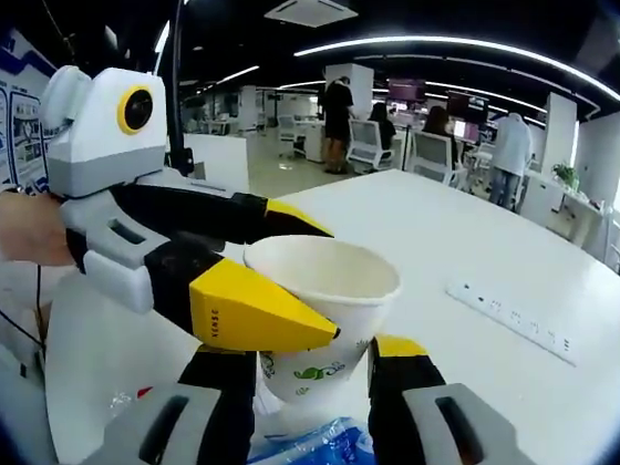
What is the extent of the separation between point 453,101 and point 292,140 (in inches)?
121.25

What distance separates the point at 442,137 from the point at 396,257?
1.939 metres

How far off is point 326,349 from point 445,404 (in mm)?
52

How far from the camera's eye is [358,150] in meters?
2.636

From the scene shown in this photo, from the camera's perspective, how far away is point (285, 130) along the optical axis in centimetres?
449.2

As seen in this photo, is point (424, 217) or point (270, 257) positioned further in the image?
point (424, 217)

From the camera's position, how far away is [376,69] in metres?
4.605

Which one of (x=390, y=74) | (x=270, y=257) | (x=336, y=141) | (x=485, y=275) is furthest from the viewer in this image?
(x=390, y=74)

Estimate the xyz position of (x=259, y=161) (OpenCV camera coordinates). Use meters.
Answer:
(-0.951, -1.351, 4.207)

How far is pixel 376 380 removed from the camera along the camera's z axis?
73 millimetres

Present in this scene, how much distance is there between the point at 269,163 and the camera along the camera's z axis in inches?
159.66

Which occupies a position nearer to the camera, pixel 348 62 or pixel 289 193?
pixel 289 193

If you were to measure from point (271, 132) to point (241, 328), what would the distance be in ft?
18.292

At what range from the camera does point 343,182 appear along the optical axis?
2.407 ft

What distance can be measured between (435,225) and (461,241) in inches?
3.20

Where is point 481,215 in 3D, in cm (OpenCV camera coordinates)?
(50.8, -5.0, 55.9)

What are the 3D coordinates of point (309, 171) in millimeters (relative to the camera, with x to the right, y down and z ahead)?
(-8, -977, 3628)

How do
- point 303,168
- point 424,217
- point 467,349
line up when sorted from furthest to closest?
1. point 303,168
2. point 424,217
3. point 467,349

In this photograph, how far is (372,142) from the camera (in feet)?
8.031

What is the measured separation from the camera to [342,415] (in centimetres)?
15.9

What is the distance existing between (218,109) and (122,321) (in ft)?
19.152

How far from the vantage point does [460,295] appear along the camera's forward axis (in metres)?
0.290

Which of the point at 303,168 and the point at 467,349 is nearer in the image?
the point at 467,349
